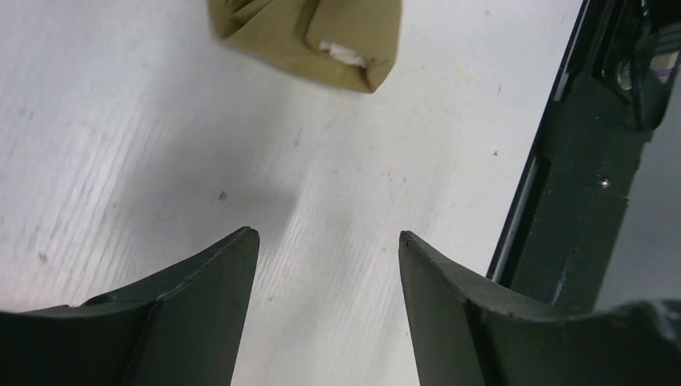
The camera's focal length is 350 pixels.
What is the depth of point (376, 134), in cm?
23.3
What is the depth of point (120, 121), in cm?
17.2
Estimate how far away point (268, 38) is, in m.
0.183
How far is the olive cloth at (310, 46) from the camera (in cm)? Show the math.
Real span ≈ 8.7 cm
Endpoints: (233, 46), (397, 46)
Span in the image = 397 - 233 = 164 px
Depth = focal length × real span / span in the image = 350 × 8.7 / 164 = 18.6 cm
